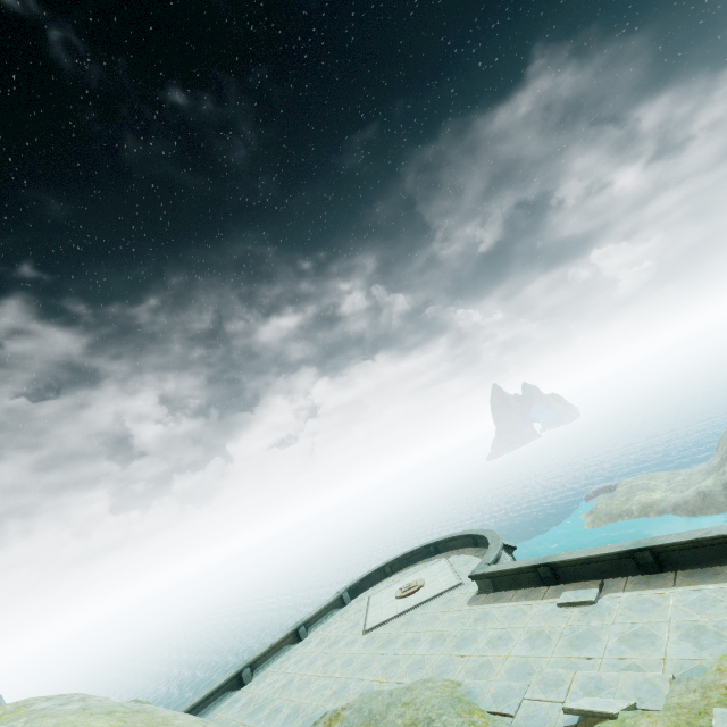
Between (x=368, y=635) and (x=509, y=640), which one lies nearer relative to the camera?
(x=509, y=640)

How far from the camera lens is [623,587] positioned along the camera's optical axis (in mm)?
12258

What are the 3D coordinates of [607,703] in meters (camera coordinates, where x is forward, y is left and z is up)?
(7.86, -5.27, -7.36)

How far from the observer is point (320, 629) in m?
22.2

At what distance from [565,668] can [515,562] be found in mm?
6179

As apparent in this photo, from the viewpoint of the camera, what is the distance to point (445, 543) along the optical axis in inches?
1022

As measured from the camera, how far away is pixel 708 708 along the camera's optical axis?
6.57 meters

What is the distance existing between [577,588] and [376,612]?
1157 centimetres

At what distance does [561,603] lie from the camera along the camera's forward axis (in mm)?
12812

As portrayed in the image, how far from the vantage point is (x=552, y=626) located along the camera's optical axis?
12000mm

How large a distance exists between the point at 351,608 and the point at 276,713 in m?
9.19

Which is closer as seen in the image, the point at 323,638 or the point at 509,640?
the point at 509,640

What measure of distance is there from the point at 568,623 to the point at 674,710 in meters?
5.43

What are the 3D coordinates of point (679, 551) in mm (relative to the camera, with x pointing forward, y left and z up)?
(11789, -10260, -6097)

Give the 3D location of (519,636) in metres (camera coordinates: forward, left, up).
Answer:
(12.30, -5.28, -9.24)

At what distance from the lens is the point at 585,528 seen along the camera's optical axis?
155ft

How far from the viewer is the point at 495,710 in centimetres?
941

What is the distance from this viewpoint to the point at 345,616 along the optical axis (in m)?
22.5

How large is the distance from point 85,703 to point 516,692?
51.4 ft

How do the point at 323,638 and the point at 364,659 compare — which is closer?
the point at 364,659

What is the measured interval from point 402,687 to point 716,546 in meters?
10.7

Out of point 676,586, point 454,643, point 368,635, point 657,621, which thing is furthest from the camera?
point 368,635

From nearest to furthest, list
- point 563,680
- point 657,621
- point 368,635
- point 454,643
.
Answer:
point 563,680 < point 657,621 < point 454,643 < point 368,635
